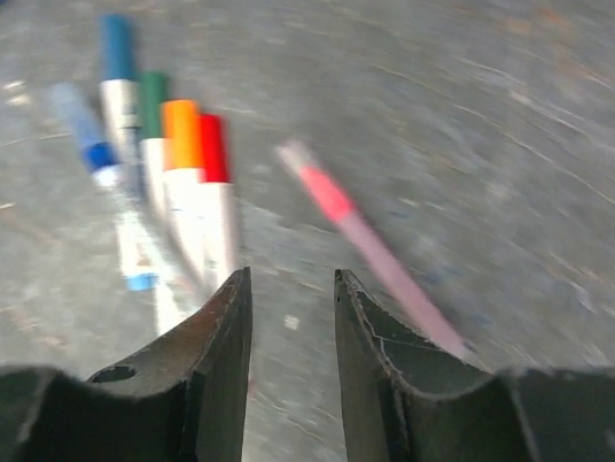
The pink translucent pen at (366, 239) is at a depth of 0.216 m.
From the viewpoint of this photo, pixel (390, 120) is 0.223 m away.
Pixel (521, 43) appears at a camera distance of 0.223 m.
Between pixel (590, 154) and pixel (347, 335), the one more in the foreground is pixel (347, 335).
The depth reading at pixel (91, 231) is 0.223 m.
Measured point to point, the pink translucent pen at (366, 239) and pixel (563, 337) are 0.097 m apart.
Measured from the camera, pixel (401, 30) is 0.223 m away.
